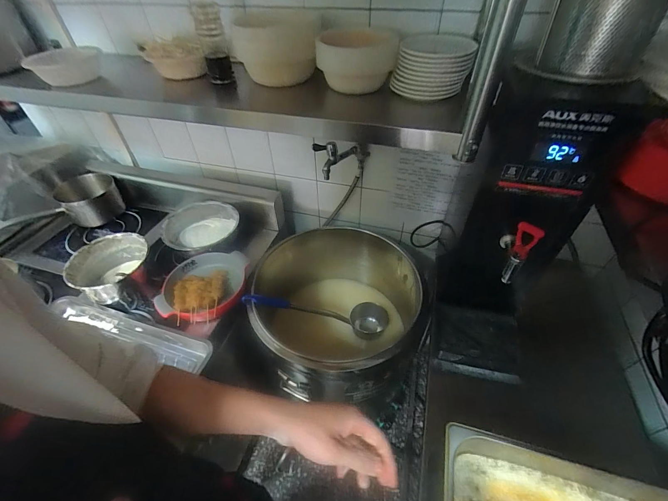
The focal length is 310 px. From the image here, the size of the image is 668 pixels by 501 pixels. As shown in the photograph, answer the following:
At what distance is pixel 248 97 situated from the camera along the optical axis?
73.2 cm

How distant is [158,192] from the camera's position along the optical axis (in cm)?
108.2

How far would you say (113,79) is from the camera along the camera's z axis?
0.82 metres

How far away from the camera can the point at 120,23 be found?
804 mm

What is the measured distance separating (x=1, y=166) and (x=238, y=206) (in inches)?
28.36

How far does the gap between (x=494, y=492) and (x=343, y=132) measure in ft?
2.03

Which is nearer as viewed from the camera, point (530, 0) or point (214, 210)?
point (530, 0)

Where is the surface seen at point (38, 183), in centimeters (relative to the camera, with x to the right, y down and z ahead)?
(-96.2, -21.7, 100.7)

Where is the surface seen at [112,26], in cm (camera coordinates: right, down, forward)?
(-58.6, -59.1, 81.7)

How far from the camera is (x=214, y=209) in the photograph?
102.8 centimetres

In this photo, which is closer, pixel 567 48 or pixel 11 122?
pixel 567 48

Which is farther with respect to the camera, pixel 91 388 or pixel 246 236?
pixel 246 236

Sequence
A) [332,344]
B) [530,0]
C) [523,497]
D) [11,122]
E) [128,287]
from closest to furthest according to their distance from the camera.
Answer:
[523,497]
[530,0]
[128,287]
[332,344]
[11,122]

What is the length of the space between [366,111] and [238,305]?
60.5 centimetres

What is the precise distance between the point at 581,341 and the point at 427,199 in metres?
0.57

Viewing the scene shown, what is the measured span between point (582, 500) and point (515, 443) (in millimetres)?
124

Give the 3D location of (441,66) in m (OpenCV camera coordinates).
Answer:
(0.209, -0.359, 0.604)

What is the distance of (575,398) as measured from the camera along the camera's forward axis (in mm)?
789

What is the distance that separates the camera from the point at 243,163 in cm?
103.1

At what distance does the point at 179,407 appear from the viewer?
0.37 m

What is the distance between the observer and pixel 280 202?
0.97 m

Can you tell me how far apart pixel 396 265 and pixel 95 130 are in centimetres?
119.6

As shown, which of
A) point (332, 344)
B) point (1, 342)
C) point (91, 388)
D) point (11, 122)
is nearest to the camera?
point (1, 342)
